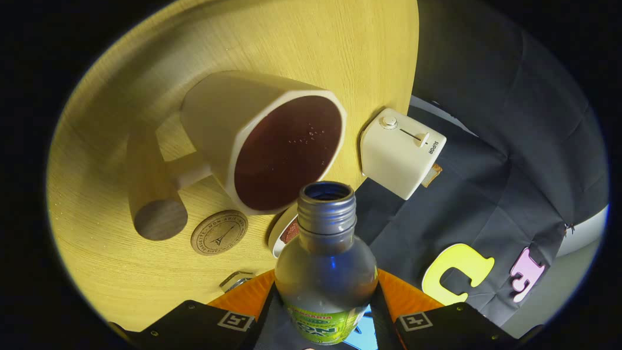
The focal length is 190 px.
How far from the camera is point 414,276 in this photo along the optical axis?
1.733 ft

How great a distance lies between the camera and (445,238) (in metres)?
0.55

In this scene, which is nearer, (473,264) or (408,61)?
(408,61)

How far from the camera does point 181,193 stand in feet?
0.57

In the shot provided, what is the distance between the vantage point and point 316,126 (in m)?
0.13

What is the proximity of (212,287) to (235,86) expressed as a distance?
42.9 centimetres

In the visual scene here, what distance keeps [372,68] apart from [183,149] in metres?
0.34

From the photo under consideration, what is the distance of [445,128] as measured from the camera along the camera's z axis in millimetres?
716

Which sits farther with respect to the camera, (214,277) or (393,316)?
(214,277)

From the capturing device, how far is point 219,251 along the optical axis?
25.8 cm

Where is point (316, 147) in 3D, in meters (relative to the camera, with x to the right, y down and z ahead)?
(0.004, -0.024, 0.143)

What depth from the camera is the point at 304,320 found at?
0.298ft

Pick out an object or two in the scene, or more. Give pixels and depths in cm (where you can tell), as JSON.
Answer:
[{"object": "wooden table", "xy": [125, 270]}, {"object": "round cork coaster", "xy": [219, 232], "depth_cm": 24.0}, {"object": "clear plastic bottle", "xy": [326, 264]}, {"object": "cream mug", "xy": [225, 114], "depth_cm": 8.1}, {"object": "white toaster", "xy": [402, 152], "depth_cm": 35.7}, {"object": "small white dish", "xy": [284, 234]}]

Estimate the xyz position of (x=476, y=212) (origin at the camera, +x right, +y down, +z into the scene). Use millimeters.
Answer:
(655, 151, 547)

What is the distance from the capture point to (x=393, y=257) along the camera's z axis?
1.896 feet

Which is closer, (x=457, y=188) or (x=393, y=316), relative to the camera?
(x=393, y=316)

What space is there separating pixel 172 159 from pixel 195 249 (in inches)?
6.25

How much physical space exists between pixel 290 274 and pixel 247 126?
0.284 ft
